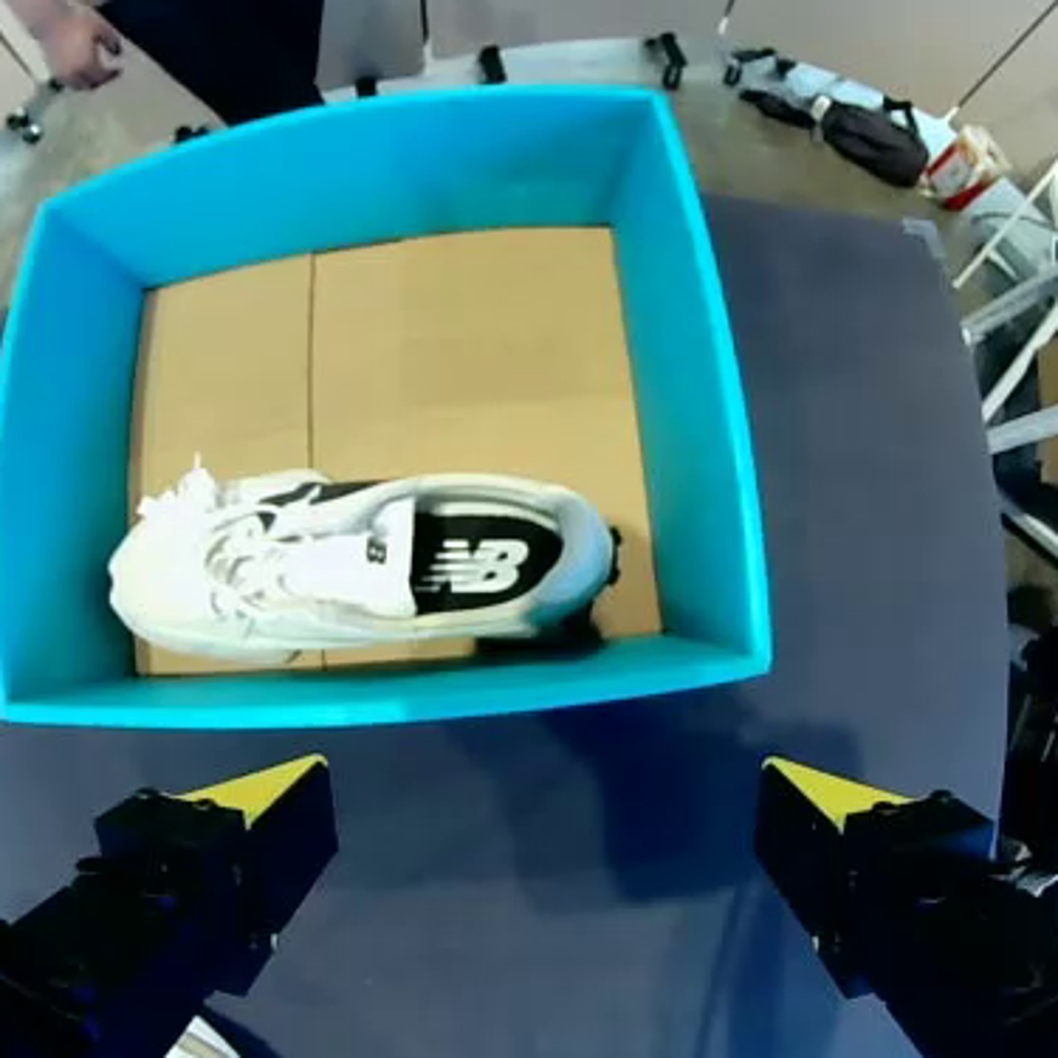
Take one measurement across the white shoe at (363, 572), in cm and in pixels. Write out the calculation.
True span ≈ 7.4 cm
Endpoints: (362, 646), (365, 483)
Apparent span = sqrt((365 - 362)^2 + (646 - 483)^2) = 163 px
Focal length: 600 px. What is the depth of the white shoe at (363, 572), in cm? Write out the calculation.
Distance = focal length * true span / apparent span = 600 * 7.4 / 163 = 27.2 cm
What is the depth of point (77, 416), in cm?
27.9
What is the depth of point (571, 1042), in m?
0.338
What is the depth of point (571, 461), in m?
0.366
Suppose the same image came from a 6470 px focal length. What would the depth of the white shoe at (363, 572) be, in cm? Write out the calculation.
Distance = focal length * true span / apparent span = 6470 * 7.4 / 163 = 293.7 cm
